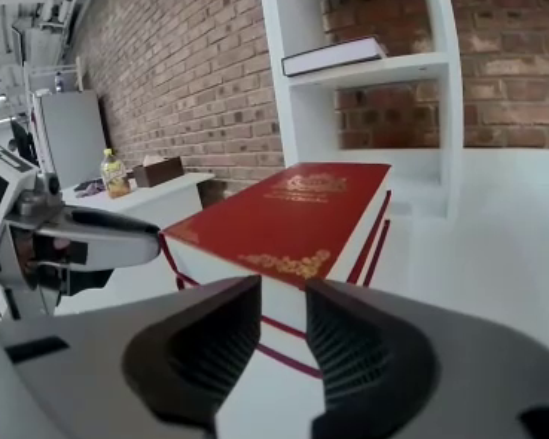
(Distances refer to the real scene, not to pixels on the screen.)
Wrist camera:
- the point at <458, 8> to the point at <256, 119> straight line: 71 centimeters
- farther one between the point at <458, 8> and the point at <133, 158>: the point at <133, 158>
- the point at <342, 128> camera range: 60 centimeters
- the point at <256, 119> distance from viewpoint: 77 centimeters
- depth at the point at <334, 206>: 21 centimeters
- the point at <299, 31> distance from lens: 34 centimeters
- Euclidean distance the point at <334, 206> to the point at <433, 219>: 22 centimeters
